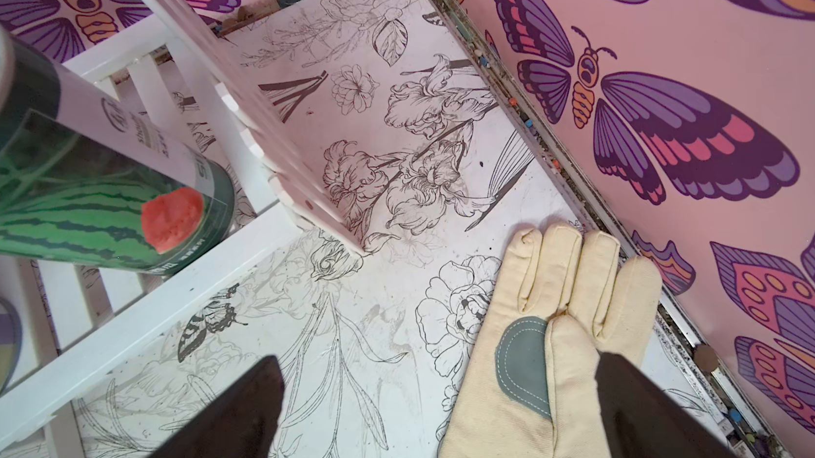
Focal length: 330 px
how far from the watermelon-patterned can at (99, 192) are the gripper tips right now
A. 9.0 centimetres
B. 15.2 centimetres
B.
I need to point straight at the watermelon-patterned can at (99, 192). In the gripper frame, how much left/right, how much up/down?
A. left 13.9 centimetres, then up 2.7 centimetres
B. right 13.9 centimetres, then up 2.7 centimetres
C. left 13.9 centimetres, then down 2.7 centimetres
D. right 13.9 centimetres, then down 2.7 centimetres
A.
